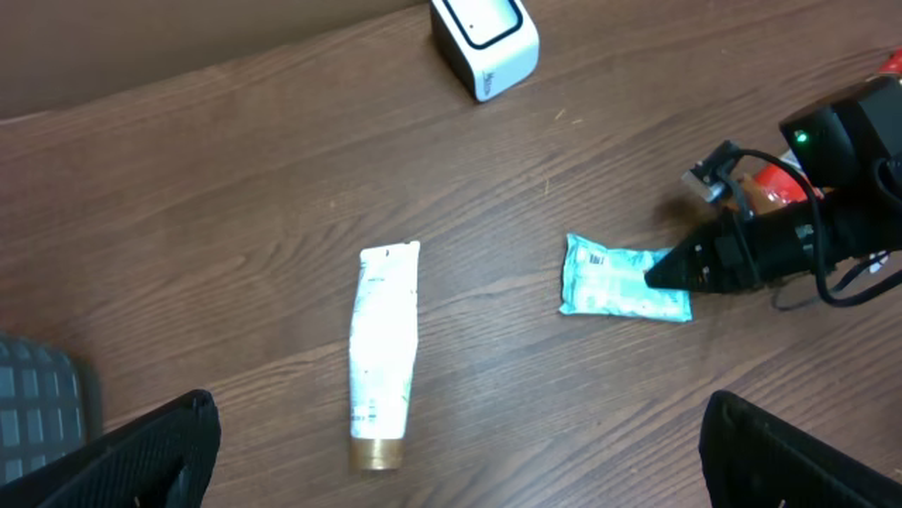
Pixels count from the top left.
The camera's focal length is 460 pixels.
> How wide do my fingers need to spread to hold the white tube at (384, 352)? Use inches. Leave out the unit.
2.6
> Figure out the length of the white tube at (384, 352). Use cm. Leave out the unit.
21.6
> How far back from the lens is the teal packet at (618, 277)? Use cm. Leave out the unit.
48.2
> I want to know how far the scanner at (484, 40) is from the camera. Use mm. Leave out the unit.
497
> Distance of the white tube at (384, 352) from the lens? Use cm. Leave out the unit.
43.8
